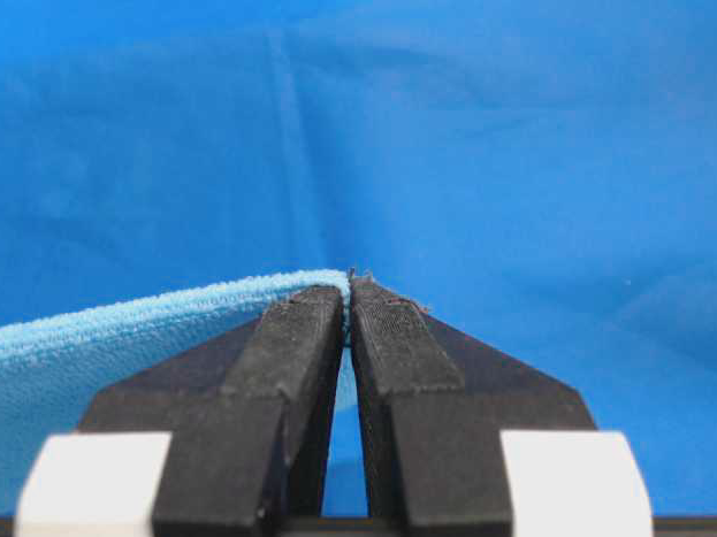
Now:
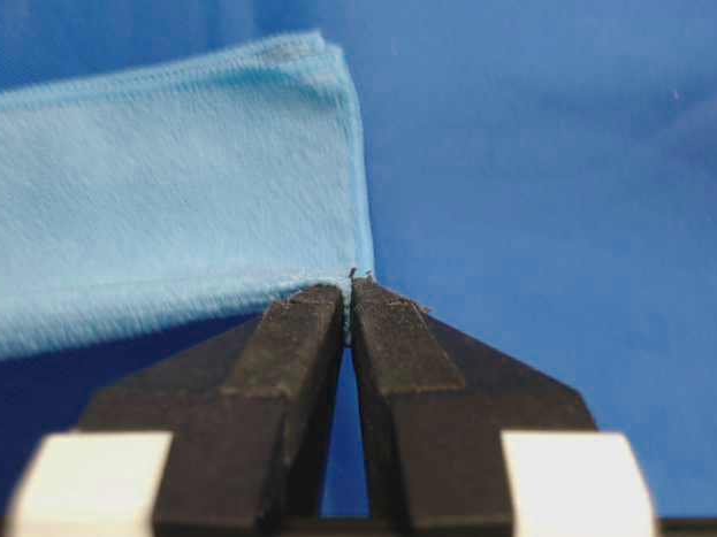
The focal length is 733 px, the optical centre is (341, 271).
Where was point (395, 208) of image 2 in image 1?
hidden
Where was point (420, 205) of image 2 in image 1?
hidden
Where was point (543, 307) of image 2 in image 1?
hidden
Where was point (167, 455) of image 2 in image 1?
on the gripper
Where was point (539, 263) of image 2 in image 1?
hidden
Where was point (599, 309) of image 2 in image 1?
hidden
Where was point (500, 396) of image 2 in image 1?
on the gripper
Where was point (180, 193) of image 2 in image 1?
hidden
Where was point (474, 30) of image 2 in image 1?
[457, 251]
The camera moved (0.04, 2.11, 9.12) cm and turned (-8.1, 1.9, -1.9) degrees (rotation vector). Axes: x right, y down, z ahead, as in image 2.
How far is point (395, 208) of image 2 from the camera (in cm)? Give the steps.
Match in image 1: hidden, so can't triangulate
Estimated depth ≈ 20.3 cm
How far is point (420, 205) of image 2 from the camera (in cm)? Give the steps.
Match in image 1: hidden, so can't triangulate
Estimated depth ≈ 20.4 cm
